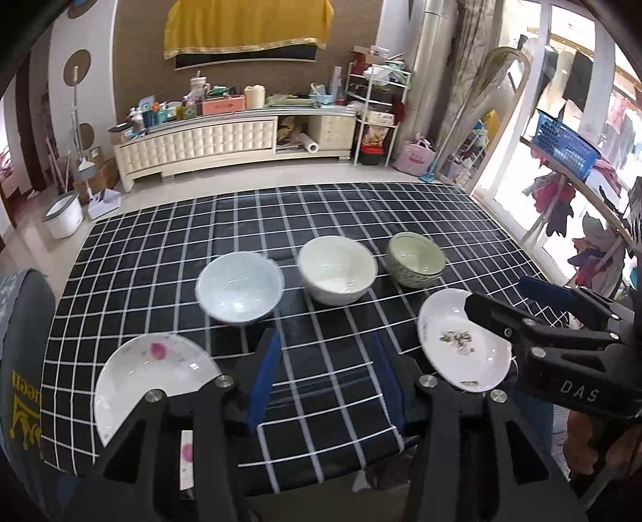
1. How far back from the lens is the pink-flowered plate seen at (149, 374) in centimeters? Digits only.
22.5
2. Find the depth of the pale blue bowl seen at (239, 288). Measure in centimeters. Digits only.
33.9
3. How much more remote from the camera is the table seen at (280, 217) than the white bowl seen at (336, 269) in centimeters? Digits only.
10.5
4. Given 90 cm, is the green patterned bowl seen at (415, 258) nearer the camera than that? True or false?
True.
